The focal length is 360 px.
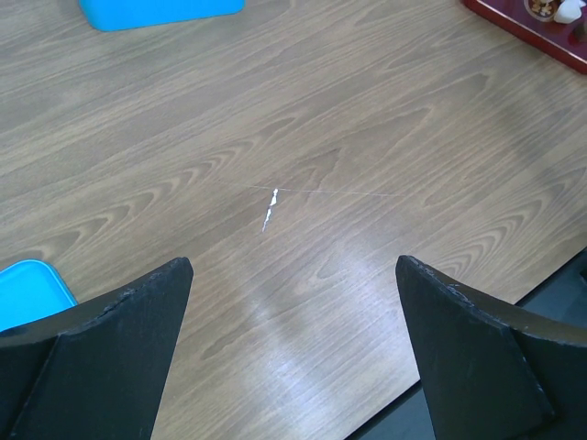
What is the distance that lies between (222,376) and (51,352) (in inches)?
11.64

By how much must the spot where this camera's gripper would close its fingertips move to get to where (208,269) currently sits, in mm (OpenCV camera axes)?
(-86, 28, 206)

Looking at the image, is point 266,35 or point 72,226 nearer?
point 72,226

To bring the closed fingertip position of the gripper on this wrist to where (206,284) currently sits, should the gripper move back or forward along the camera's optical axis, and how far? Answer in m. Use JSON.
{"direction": "forward", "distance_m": 0.203}

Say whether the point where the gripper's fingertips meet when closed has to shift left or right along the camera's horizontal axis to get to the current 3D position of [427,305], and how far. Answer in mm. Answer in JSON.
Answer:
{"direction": "right", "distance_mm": 44}

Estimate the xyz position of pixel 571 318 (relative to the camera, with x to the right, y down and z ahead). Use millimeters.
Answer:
(314, 109, 404)

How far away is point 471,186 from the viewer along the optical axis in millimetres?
430

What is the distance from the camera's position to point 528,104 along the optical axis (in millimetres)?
478

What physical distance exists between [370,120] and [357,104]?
2.5cm

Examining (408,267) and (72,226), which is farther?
(72,226)

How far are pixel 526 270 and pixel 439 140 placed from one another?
0.184 m

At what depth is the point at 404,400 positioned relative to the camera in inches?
13.97

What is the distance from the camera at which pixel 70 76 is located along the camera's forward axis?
0.383 m

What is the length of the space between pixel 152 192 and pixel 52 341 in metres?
0.321

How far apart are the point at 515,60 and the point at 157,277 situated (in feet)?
1.871

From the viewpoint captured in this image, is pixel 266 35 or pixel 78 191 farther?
pixel 266 35

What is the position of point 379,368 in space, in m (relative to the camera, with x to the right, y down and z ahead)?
(0.083, 0.147, 0.358)

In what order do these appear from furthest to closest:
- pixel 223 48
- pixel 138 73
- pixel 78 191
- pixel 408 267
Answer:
pixel 223 48 → pixel 138 73 → pixel 78 191 → pixel 408 267

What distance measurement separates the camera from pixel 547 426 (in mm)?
66

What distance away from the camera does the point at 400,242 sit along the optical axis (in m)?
0.396

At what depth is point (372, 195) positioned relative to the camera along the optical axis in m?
0.405

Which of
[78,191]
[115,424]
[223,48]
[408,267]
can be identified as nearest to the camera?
[115,424]

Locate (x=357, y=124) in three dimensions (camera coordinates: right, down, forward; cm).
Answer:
(7.2, -11.7, 42.6)

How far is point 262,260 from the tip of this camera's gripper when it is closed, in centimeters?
22.1

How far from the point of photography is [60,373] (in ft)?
0.221

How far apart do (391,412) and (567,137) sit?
42.4 cm

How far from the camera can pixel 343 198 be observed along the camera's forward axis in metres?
0.398
